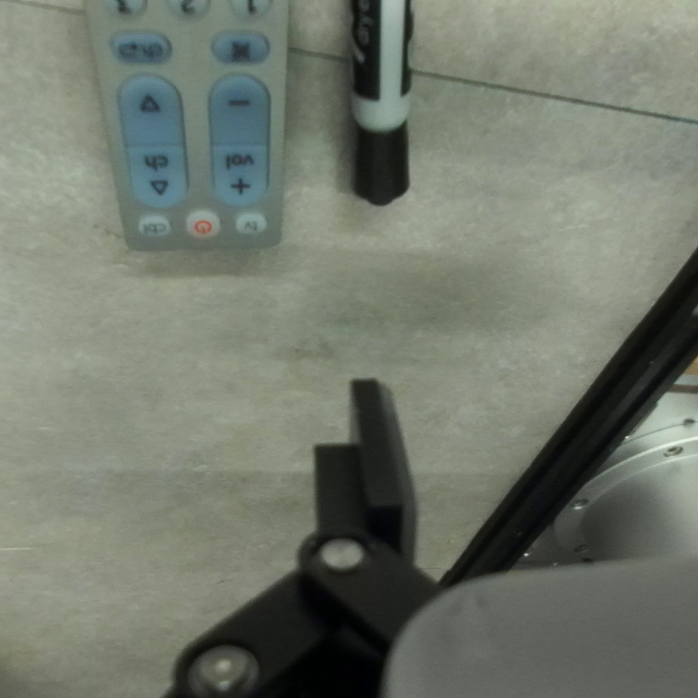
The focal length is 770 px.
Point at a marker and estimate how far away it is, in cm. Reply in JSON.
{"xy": [381, 102], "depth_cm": 20.9}
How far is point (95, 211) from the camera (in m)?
0.244
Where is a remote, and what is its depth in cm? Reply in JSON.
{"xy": [196, 130], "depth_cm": 20.2}
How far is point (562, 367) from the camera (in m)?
0.335
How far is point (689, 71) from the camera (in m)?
0.231
